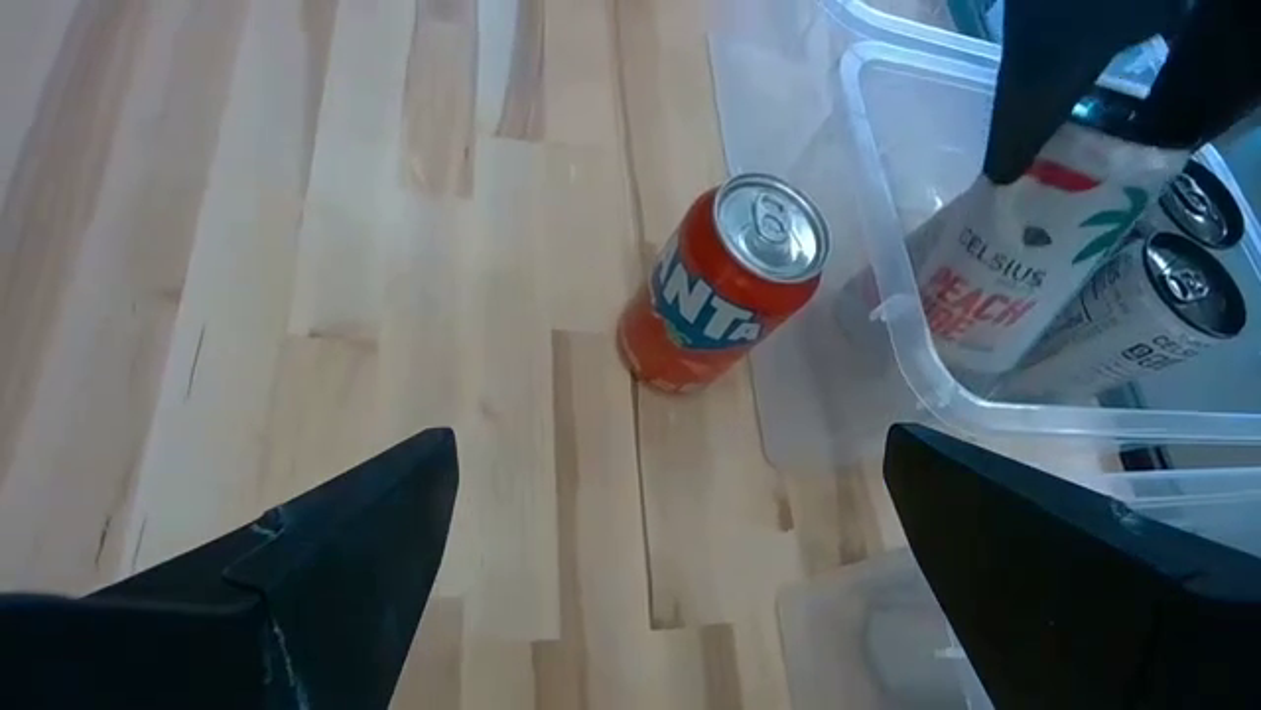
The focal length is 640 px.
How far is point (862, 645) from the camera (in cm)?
33.4
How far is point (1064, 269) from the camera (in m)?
0.248
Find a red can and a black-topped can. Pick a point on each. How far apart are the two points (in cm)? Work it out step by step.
Red can: at (733, 279), depth ≈ 25.7 cm
Black-topped can: at (1157, 308), depth ≈ 27.3 cm
Gap in the image plane ≈ 18.6 cm
Depth gap = 27.3 - 25.7 = 1.6 cm
Total distance = sqrt(gap in the image plane^2 + depth gap^2) = sqrt(18.6^2 + 1.6^2) = 18.7 cm
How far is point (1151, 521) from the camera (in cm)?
6.9
